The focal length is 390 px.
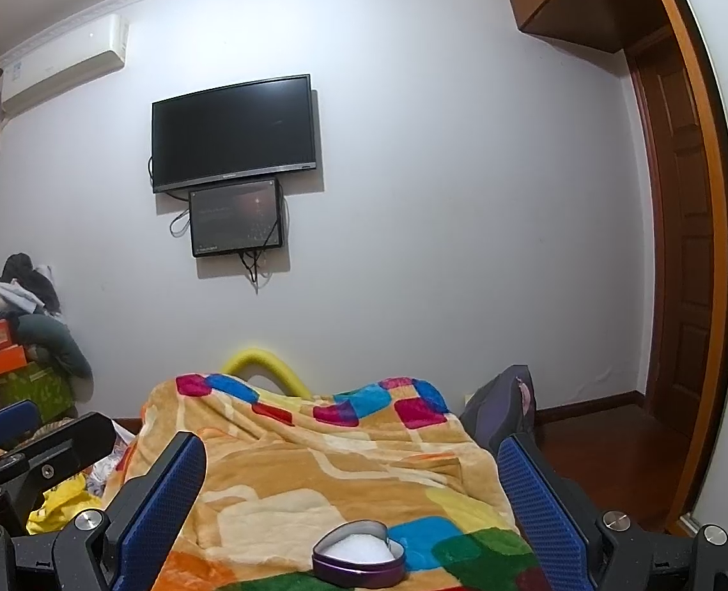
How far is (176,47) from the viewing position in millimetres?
1501

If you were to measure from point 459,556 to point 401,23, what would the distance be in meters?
2.00

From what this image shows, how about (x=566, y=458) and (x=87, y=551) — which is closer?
(x=87, y=551)

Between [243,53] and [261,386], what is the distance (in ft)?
5.08

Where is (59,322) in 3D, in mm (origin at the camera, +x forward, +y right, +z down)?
(1485, -1458, 94)

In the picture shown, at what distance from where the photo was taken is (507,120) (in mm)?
1643

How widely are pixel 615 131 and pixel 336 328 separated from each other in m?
1.81

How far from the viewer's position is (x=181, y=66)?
1.52m

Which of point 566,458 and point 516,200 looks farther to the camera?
point 516,200

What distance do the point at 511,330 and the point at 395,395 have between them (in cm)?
98.4

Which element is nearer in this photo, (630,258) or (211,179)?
(211,179)

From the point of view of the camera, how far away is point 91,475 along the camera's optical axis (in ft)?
2.37

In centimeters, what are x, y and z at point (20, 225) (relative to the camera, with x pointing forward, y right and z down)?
(151.2, -184.4, -44.0)

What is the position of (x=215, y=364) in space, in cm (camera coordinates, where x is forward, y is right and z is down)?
(167.2, -66.7, 30.3)

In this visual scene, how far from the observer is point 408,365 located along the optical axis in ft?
5.67

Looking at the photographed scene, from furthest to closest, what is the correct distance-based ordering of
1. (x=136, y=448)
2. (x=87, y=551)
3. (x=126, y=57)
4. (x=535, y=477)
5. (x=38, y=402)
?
(x=126, y=57), (x=38, y=402), (x=136, y=448), (x=535, y=477), (x=87, y=551)

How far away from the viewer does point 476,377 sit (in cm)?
176.1

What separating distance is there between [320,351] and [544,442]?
113.8 centimetres

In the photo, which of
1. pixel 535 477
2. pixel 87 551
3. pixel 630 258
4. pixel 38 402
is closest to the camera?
pixel 87 551

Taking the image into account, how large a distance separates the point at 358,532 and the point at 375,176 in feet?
4.77

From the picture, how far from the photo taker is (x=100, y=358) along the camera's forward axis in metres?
1.62

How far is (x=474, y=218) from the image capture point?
168.0cm

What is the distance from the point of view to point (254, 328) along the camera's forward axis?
1.67 meters
